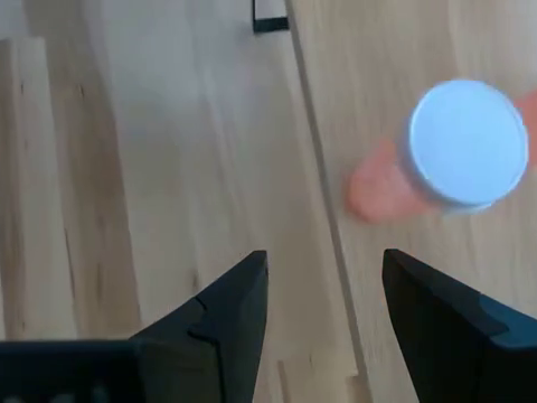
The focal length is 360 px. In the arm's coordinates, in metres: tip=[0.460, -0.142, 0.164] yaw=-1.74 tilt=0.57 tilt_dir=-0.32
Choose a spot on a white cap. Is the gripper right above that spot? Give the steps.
White cap: at (464, 144)
Spot straight below the gripper: (289, 271)
Error right in the image: about 0.019 m
Error up in the image: about 0.021 m
Image right, in the arm's axes = (cos(yaw), sin(yaw)) = (cos(-1.74), sin(-1.74)) = (-0.168, -0.986)
Image up, in the arm's axes = (-sin(yaw), cos(yaw)) = (0.986, -0.168)
Move = error right * image right + error up * image up = 0.019 * (-0.168, -0.986) + 0.021 * (0.986, -0.168) = (0.018, -0.022) m
Goal = tip + move = (0.460, -0.142) + (0.018, -0.022) = (0.478, -0.164) m
Distance to move = sqrt(0.018^2 + (-0.022)^2) = 0.028 m
Lined up (within 0.02 m)? 0.028 >= 0.02, so no
